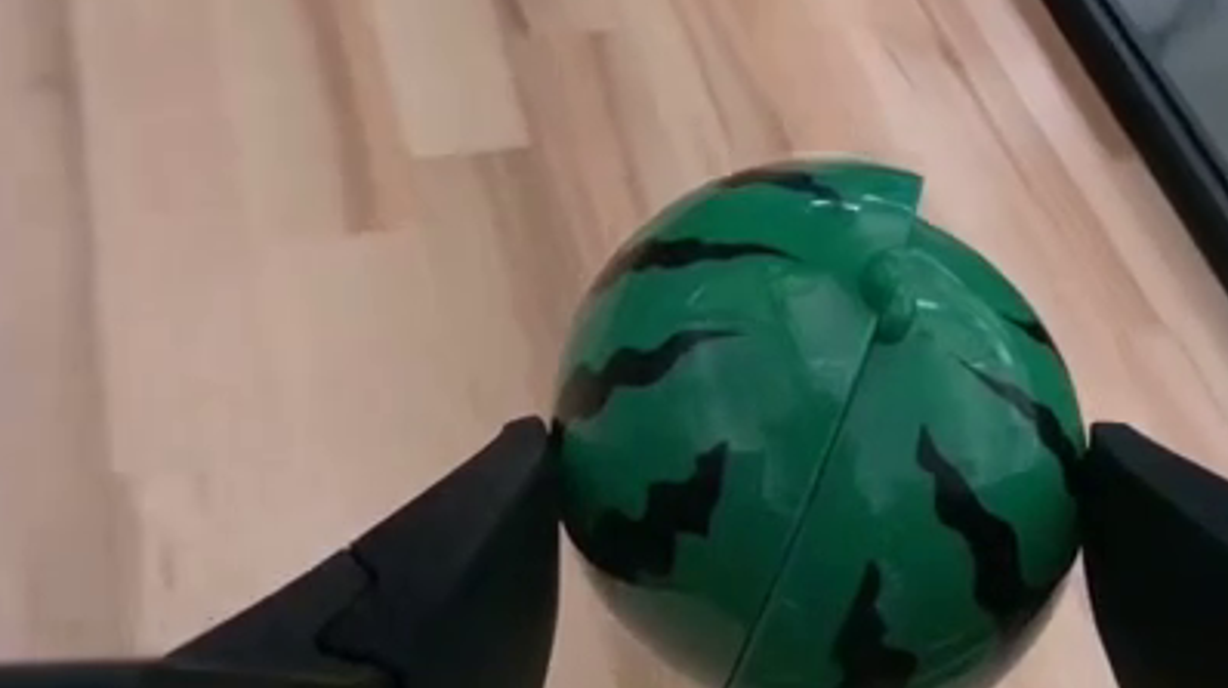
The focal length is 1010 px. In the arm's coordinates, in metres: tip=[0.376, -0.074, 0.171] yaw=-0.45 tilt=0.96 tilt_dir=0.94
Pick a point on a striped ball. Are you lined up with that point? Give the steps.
Striped ball: pixel (819, 448)
Spot straight below the gripper: (845, 466)
Gap right in the image ≈ -0.008 m
Gap up in the image ≈ -0.006 m
Image right, in the arm's axes = (cos(yaw), sin(yaw)) = (cos(-0.45), sin(-0.45)) = (0.900, -0.435)
Image up, in the arm's axes = (-sin(yaw), cos(yaw)) = (0.435, 0.900)
Move = gap right × image right + gap up × image up = -0.008 × (0.900, -0.435) + (-0.006) × (0.435, 0.900) = (-0.010, -0.002) m
Target = tip + move = (0.376, -0.074) + (-0.010, -0.002) = (0.366, -0.076) m
Distance to move = √((-0.010)² + (-0.002)²) = 0.010 m
Lined up (within 0.02 m)? 0.010 < 0.02, so yes
